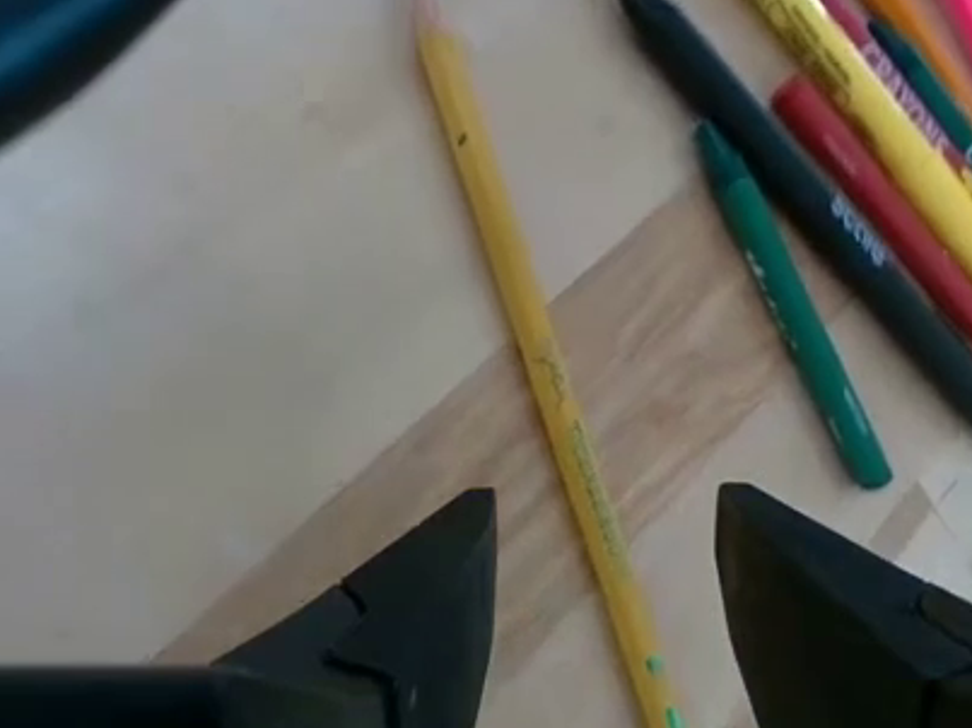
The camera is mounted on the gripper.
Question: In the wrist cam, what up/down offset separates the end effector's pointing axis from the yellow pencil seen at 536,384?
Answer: Up 0.7 cm.

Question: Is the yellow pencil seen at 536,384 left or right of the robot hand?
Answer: Left.

